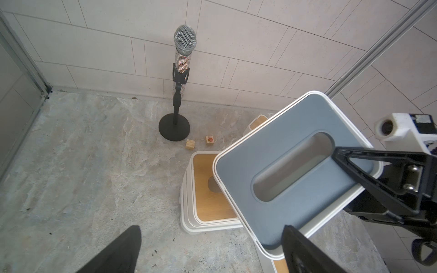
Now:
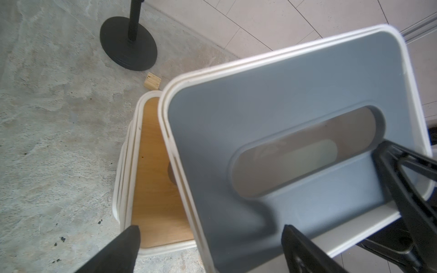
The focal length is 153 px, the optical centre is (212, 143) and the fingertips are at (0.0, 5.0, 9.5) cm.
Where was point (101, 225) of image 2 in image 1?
[174, 241]
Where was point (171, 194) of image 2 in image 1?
[211, 196]
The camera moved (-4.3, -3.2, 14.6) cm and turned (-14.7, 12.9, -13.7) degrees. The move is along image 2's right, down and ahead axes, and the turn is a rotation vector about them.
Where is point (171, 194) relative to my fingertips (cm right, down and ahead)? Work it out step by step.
Same point in image 1: (211, 196)
Lens distortion: small, but non-square pixels can throw off triangulation
Depth ≈ 12.4 cm
Right of the camera ≈ -3.3 cm
Down from the camera ≈ 3.9 cm
From the fingertips = (right, down, depth) − fingertips = (-3.3, 3.9, 12.4) − (0.0, 5.0, 9.5) = (-3.3, -1.1, 2.9) cm
Between the fingers? no
